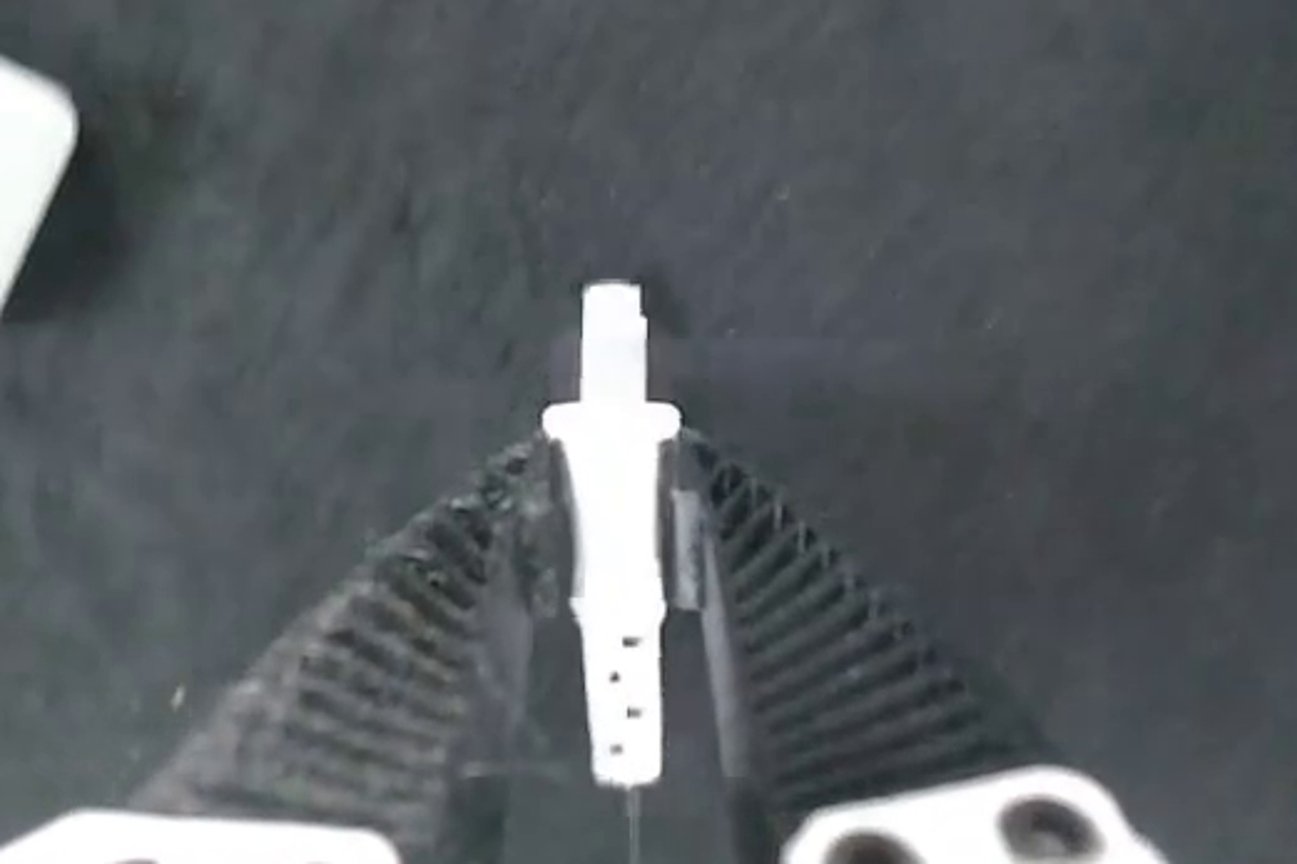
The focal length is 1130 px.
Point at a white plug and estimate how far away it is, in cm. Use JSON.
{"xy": [606, 432], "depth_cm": 11.8}
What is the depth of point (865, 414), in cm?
14.0
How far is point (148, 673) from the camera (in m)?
0.134
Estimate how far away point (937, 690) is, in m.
0.091
